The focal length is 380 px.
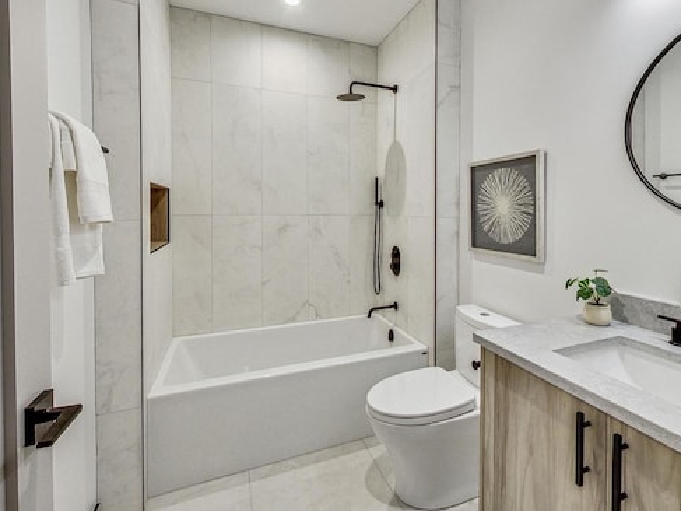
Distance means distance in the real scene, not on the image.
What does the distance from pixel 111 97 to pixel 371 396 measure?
174 centimetres

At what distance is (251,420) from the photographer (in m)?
2.12

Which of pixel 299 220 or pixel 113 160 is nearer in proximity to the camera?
pixel 113 160

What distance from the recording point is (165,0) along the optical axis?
245cm

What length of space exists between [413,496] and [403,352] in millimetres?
791

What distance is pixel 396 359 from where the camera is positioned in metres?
2.36

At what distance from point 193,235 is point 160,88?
0.96 meters

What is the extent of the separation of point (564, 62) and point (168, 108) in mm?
2279

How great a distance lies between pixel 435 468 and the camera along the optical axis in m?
1.72

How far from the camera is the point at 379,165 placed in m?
3.11

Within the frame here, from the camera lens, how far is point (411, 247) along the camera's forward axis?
2615 millimetres

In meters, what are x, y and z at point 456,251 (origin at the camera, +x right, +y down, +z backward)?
(0.74, -0.03, -2.36)

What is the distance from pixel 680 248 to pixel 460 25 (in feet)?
5.87

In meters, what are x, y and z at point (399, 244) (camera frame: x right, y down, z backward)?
(0.45, -0.08, -2.82)

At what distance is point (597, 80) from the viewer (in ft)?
4.70

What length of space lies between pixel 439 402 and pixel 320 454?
88cm

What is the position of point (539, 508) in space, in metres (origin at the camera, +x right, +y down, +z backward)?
(0.58, 0.74, -1.09)

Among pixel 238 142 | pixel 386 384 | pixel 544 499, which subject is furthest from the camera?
pixel 238 142

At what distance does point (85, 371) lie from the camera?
168 cm

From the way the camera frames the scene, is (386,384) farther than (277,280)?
No

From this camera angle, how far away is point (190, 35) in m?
2.65

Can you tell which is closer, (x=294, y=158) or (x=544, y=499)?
(x=544, y=499)

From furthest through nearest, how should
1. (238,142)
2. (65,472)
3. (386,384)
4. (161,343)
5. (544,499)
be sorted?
(238,142) > (161,343) > (386,384) > (65,472) > (544,499)
